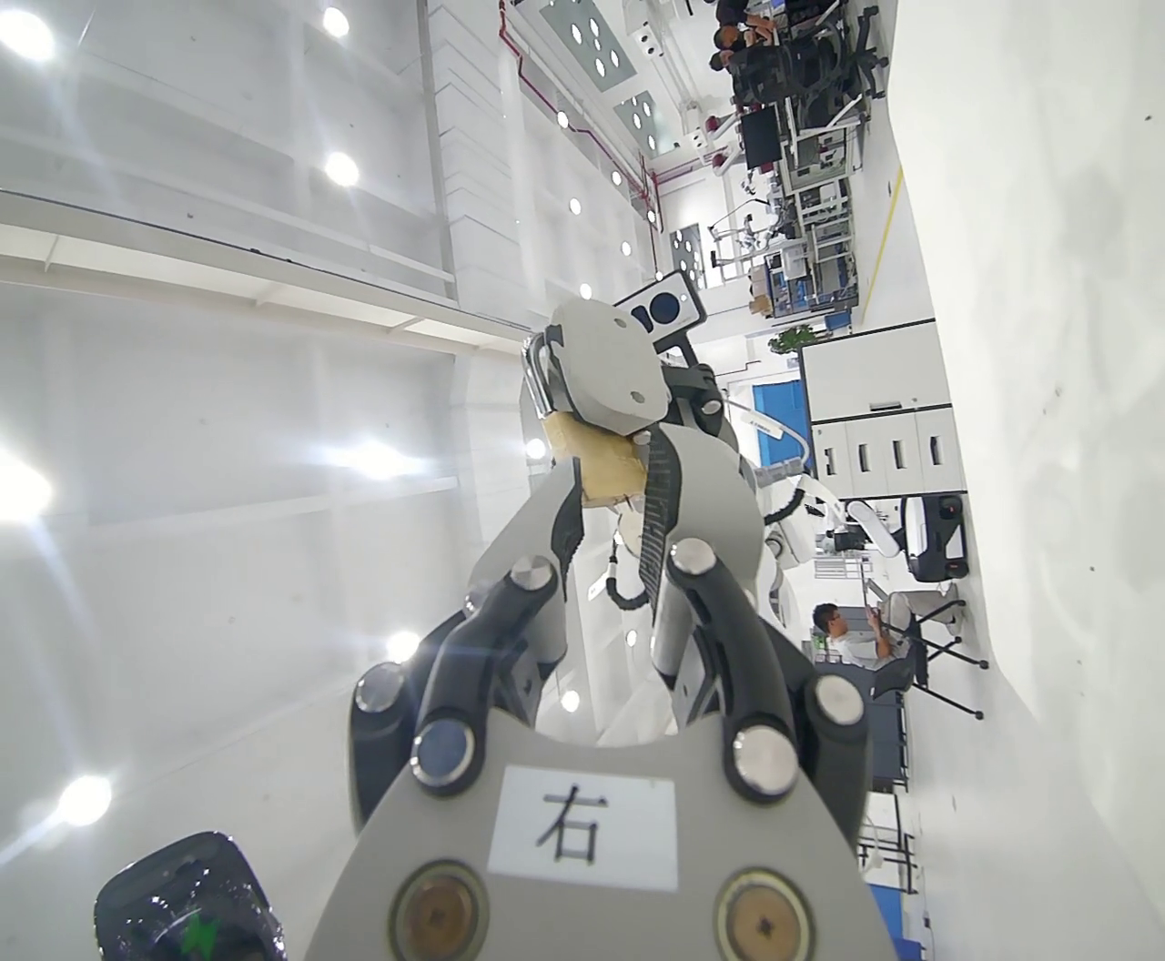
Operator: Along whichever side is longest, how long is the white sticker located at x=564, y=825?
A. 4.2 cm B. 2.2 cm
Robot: B
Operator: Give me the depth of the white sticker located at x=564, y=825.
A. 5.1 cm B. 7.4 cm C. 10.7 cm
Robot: A
